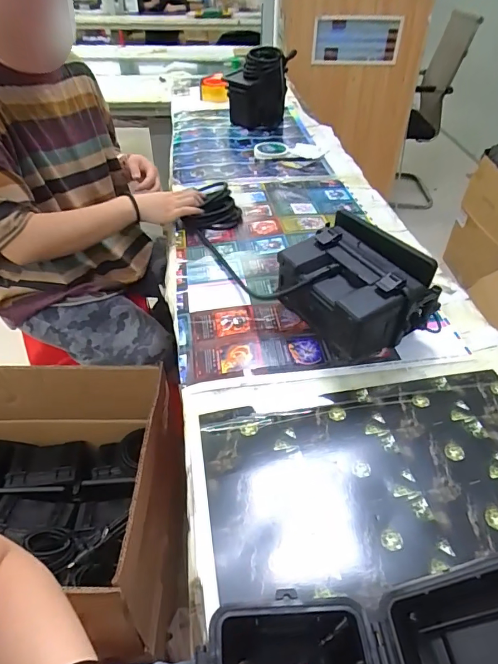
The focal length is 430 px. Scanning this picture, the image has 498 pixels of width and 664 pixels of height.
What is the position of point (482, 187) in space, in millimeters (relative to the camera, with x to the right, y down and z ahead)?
(913, -564, 1670)

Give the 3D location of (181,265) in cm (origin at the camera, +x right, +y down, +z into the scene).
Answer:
(-11.3, -11.1, 72.2)

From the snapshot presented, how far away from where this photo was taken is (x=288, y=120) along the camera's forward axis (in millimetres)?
1279

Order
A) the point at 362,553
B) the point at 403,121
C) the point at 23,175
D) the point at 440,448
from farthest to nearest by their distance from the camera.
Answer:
the point at 403,121, the point at 23,175, the point at 440,448, the point at 362,553

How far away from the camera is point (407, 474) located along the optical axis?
0.430 m

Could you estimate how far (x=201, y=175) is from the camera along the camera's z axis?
98.8 cm

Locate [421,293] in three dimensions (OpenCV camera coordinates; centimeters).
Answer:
(20.7, -4.6, 51.3)

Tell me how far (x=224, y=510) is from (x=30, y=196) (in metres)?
0.641

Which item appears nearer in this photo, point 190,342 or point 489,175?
point 190,342

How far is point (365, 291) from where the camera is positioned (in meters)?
0.507

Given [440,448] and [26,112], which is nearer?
[440,448]

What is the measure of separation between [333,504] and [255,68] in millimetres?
1123

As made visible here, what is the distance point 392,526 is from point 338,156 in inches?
37.17

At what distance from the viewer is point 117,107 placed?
1.547 metres

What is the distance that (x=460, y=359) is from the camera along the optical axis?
55.7cm

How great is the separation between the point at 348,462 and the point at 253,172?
2.448 ft

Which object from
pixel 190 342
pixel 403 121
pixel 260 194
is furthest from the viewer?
pixel 403 121

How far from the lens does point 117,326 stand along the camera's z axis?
84.6 cm

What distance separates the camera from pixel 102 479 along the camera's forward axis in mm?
934

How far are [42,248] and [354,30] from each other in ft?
5.251

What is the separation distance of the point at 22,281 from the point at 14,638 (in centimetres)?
71.4

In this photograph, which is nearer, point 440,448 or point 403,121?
point 440,448

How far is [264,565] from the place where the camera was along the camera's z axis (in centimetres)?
36.7
